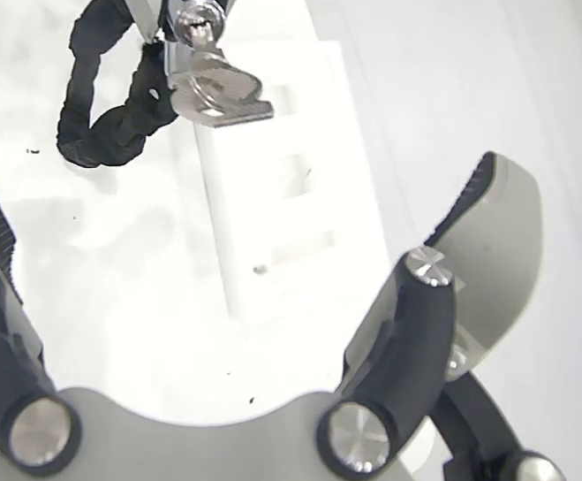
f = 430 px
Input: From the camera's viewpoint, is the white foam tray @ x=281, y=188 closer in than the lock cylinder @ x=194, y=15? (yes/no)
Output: no
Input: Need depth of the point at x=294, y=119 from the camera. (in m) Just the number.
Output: 0.500
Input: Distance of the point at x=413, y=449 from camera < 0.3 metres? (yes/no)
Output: no
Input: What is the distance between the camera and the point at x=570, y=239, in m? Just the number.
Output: 1.953
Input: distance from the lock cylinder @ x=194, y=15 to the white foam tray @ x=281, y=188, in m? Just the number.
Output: 0.351
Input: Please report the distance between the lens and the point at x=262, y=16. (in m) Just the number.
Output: 0.500
